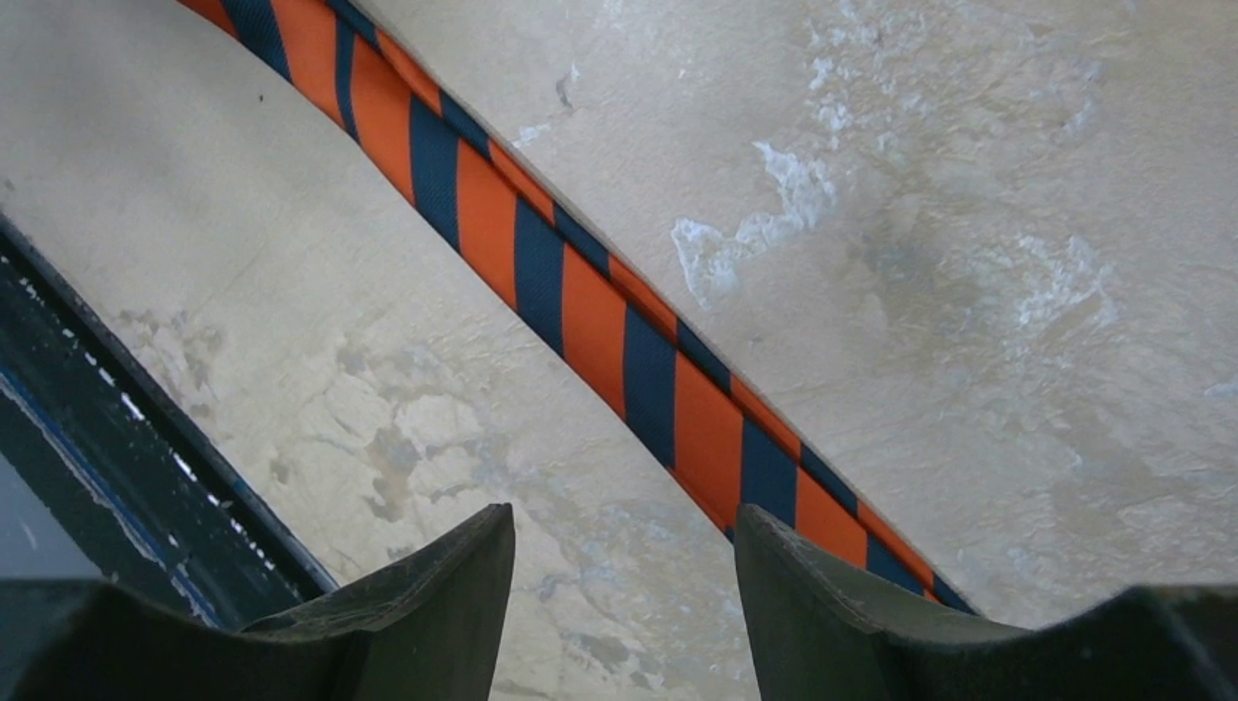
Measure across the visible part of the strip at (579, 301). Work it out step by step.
Physical size ≈ 4.1 cm
Edge pixels: (543, 339), (620, 260)
Apparent size = √((620 − 543)² + (339 − 260)²) = 110 px
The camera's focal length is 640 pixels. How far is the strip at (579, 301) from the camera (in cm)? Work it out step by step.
Distance = focal length × physical size ÷ apparent size = 640 × 4.1 ÷ 110 = 23.9 cm
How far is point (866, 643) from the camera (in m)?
0.066
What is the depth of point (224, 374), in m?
0.316
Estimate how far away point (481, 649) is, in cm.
11.3
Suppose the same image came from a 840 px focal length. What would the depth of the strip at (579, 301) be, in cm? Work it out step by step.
Distance = focal length × physical size ÷ apparent size = 840 × 4.1 ÷ 110 = 31.3 cm
